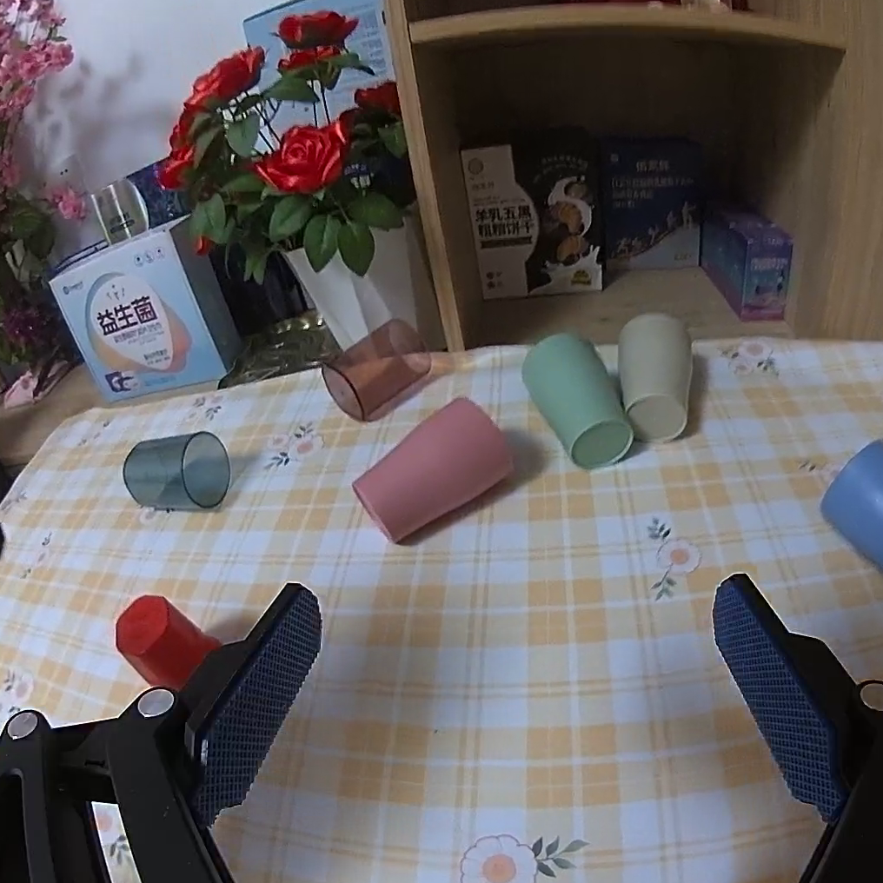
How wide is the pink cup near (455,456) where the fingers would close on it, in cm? Approx. 6.4cm.
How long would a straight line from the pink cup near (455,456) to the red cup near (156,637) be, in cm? Approx. 23.8cm.
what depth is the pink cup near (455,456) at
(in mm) Approx. 376mm.
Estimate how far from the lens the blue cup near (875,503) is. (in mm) Approx. 293mm.
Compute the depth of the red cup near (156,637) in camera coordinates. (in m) Approx. 0.258m.
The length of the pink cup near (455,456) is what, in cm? Approx. 10.9cm.
